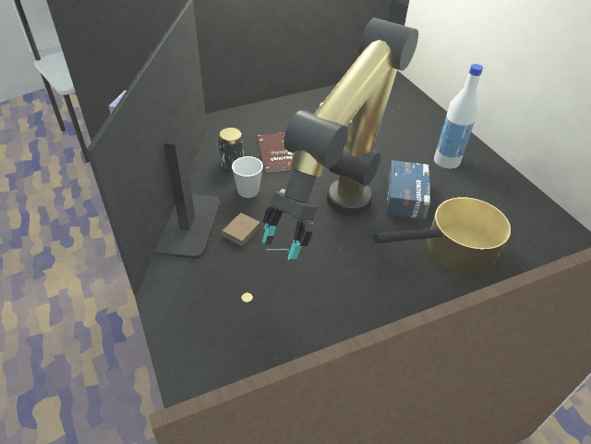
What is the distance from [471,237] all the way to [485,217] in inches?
2.33

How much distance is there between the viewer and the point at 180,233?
4.065 feet

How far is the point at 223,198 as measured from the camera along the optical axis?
1.350m

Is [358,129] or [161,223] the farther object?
[358,129]

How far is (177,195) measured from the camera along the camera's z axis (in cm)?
116.4

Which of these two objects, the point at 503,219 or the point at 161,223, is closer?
the point at 161,223

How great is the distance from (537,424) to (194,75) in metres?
1.526

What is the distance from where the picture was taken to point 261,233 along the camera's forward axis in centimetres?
126.3

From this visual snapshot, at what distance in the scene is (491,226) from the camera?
124.9cm

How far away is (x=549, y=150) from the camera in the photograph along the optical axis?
4.443ft

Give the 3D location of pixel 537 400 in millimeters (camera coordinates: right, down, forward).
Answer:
(667, 490, 1405)

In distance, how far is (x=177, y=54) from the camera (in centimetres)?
109.0

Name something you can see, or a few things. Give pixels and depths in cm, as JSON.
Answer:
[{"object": "pot", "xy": [464, 228], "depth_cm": 129.5}, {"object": "cup", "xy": [247, 183], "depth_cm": 130.8}, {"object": "book", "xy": [274, 153], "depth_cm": 148.5}, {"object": "monitor", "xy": [155, 156], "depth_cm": 102.0}]

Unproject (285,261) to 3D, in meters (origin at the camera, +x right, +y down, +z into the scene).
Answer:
(-0.025, 0.095, 1.201)

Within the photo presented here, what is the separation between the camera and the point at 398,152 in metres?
1.521

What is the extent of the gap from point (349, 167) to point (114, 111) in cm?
60.3

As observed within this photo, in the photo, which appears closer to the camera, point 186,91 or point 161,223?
point 161,223

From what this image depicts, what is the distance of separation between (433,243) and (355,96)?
415mm
